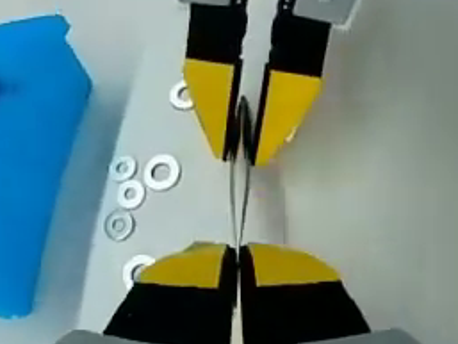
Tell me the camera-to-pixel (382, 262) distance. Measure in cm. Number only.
15.1
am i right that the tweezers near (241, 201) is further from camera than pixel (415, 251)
Yes
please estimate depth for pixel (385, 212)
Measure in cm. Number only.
16.0
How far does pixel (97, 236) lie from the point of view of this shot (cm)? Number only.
18.3
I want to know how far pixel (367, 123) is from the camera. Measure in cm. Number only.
18.1
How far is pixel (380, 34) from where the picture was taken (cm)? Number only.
20.3
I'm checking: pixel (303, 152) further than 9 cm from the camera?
Yes
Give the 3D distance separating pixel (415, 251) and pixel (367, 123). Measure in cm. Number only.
7.0
